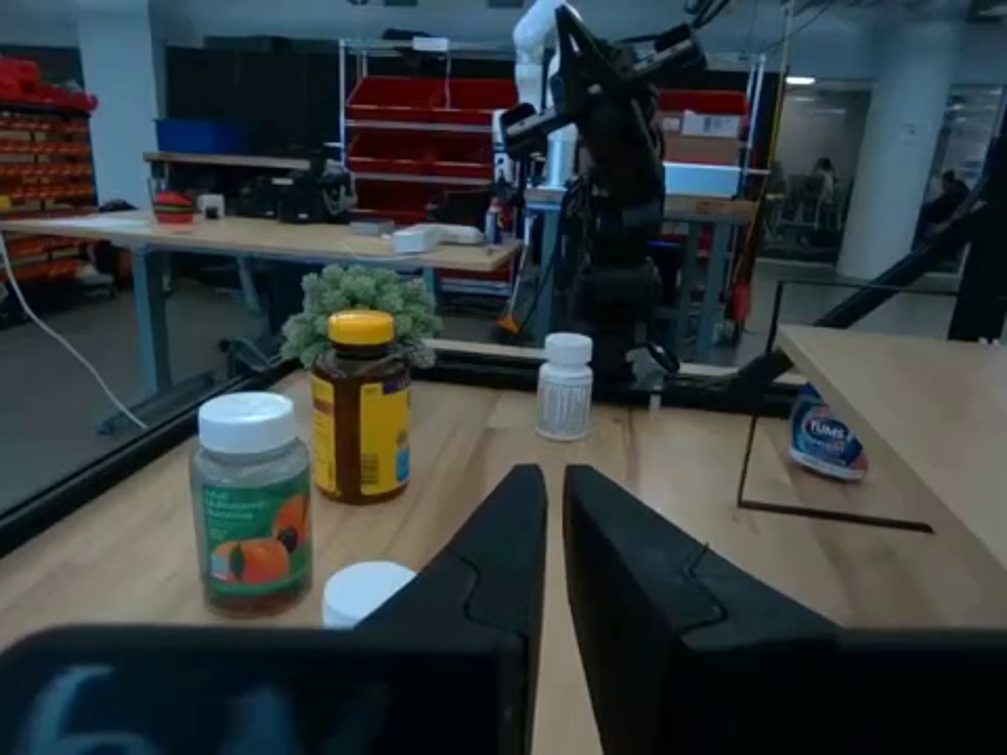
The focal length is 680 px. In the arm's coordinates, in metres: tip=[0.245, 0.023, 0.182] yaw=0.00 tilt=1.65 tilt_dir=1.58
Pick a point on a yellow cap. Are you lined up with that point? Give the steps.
Yellow cap: at (357, 326)
Spot straight below the gripper: below the picture
Offset right in the picture ≈ -0.110 m
Offset up in the picture ≈ 0.376 m
Picture right, in the arm's axes = (cos(yaw), sin(yaw)) = (cos(0.00), sin(0.00)) = (1.000, 0.000)
Picture up, in the arm's axes = (-sin(yaw), cos(yaw)) = (0.000, 1.000)
Move = offset right × picture right + offset up × picture up = -0.110 × (1.000, 0.000) + 0.376 × (0.000, 1.000) = (-0.110, 0.376) m
Goal = tip + move = (0.245, 0.023) + (-0.110, 0.376) = (0.135, 0.399) m
Length of the move = √((-0.110)² + 0.376²) = 0.392 m
Lined up (within 0.02 m)? 0.392 ≥ 0.02, so no
